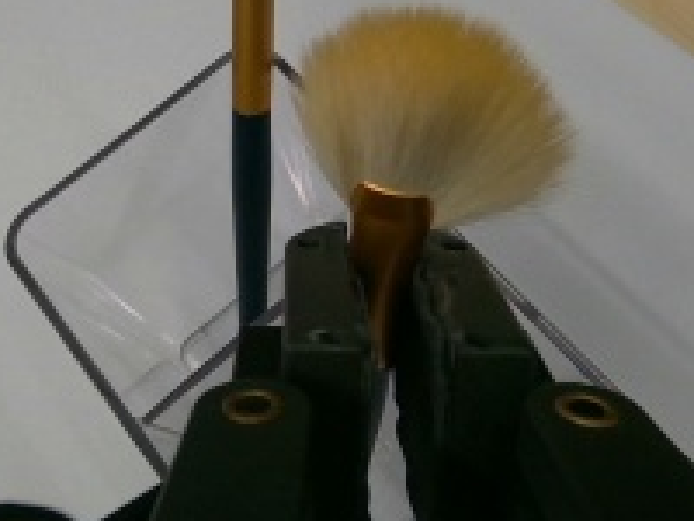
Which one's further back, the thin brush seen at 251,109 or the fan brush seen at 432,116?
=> the thin brush
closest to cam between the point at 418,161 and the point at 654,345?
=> the point at 418,161
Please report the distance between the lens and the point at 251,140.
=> about 14.5 cm
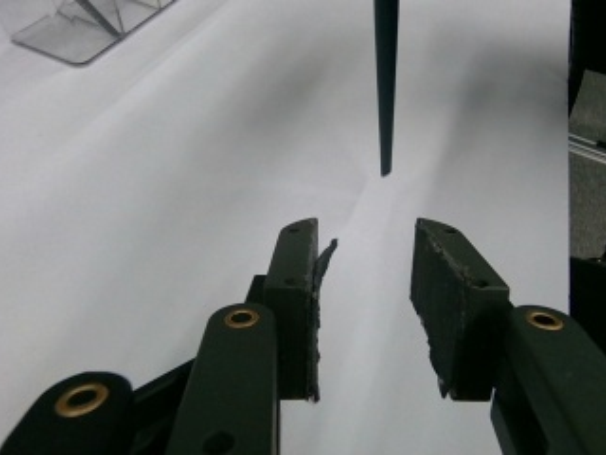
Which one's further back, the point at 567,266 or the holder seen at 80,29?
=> the holder seen at 80,29
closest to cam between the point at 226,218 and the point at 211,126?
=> the point at 226,218
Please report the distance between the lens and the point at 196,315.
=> about 18.5 cm
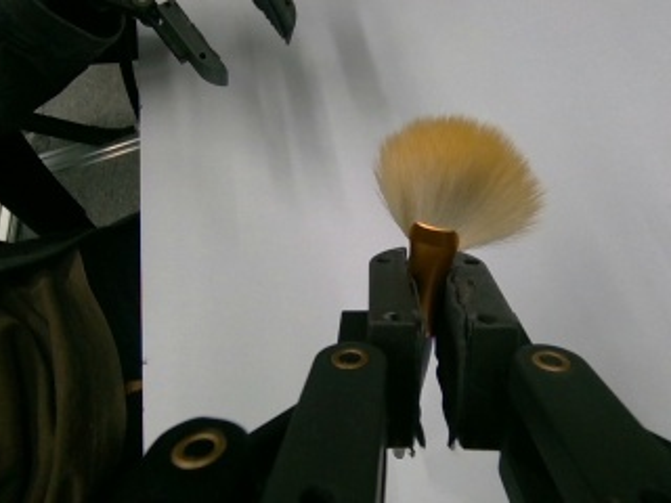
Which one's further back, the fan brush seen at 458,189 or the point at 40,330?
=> the point at 40,330
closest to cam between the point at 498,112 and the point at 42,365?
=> the point at 498,112
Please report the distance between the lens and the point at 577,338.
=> about 20.7 cm
